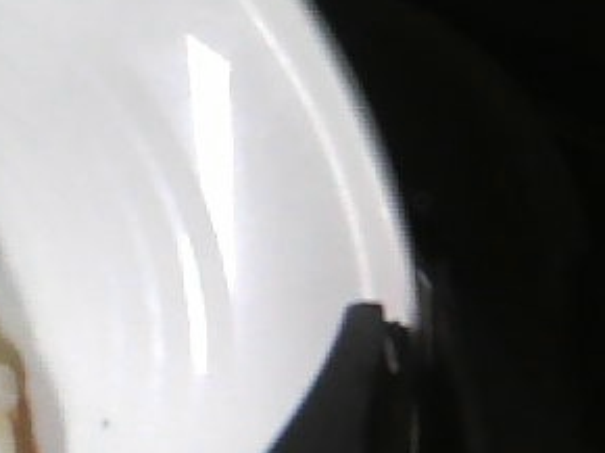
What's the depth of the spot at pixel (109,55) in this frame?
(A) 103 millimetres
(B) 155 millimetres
(B)
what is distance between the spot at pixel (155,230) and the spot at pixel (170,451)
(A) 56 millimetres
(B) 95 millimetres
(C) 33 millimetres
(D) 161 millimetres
(C)
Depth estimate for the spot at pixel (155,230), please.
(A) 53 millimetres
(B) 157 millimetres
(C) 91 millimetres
(B)
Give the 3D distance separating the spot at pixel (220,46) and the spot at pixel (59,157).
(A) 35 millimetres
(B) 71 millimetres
(A)
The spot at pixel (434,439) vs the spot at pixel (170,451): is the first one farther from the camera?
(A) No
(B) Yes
(A)
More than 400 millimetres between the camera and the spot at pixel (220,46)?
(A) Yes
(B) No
(B)
